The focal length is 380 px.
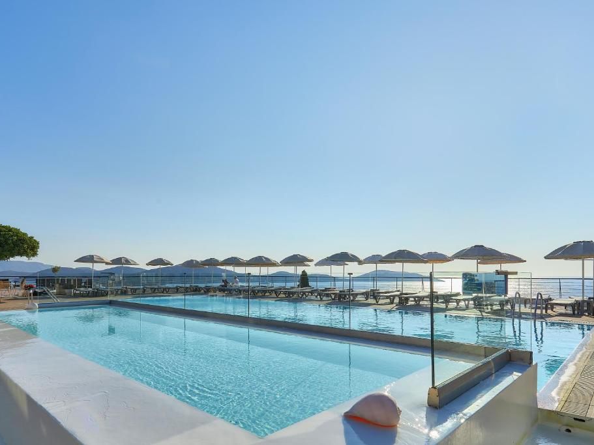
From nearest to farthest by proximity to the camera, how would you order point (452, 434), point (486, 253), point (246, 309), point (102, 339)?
point (452, 434) → point (102, 339) → point (246, 309) → point (486, 253)

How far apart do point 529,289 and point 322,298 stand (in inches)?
311

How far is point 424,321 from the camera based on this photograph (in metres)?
4.66

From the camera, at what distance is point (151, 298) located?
12.5 metres

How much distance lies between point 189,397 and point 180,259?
1891 centimetres

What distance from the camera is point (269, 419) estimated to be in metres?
3.51

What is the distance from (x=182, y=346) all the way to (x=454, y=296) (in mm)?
4464

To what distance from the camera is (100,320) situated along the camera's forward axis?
31.0 ft

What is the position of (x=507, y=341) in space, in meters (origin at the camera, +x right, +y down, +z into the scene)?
(2.10, 1.20, 3.85)

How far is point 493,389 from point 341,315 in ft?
18.1

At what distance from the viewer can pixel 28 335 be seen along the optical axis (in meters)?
5.21

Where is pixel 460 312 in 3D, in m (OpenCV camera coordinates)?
(1.76, 0.97, 4.13)

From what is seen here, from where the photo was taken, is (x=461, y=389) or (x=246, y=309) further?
(x=246, y=309)

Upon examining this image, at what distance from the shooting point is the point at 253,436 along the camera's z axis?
6.85ft

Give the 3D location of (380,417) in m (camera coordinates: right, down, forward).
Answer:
(0.48, 1.14, 2.23)

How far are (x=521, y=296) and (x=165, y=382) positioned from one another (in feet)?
15.0

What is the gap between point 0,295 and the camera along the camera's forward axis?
1376 cm

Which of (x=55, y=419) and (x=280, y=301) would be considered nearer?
(x=55, y=419)

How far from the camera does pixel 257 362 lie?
536 centimetres

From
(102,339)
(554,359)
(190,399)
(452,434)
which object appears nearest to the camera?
(452,434)

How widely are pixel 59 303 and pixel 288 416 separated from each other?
36.2ft

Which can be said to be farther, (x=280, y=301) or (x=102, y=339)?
(x=280, y=301)

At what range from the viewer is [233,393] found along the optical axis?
4082 millimetres
